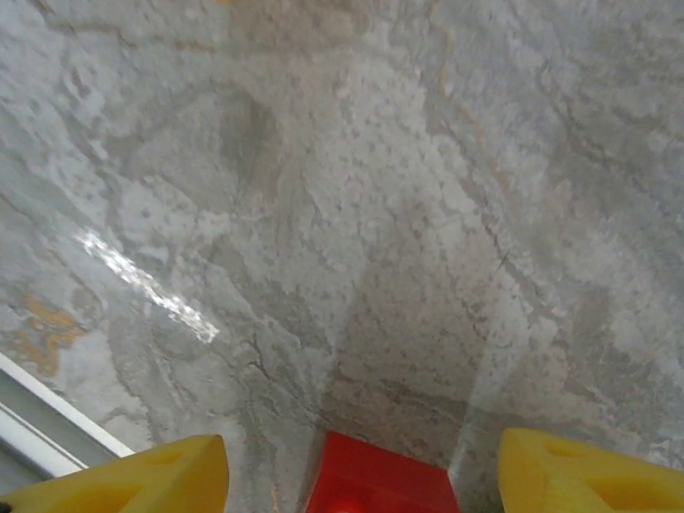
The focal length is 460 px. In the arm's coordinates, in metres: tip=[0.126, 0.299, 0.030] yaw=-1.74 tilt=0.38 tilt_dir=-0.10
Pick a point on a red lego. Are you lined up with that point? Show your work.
Red lego: pixel (377, 508)
Where the gripper would land: (364, 420)
Gap right in the picture: about 0.003 m
Gap up in the picture: about -0.012 m
Picture right, in the arm's axes = (cos(yaw), sin(yaw)) = (cos(-1.74), sin(-1.74)) = (-0.168, -0.986)
Picture up, in the arm's axes = (-sin(yaw), cos(yaw)) = (0.986, -0.168)
Move = gap right * picture right + gap up * picture up = 0.003 * (-0.168, -0.986) + (-0.012) * (0.986, -0.168) = (-0.012, -0.001) m
Target = tip + move = (0.126, 0.299) + (-0.012, -0.001) = (0.114, 0.298) m
Distance to move = sqrt((-0.012)^2 + (-0.001)^2) = 0.012 m
Lined up (within 0.02 m)? 0.012 < 0.02, so yes
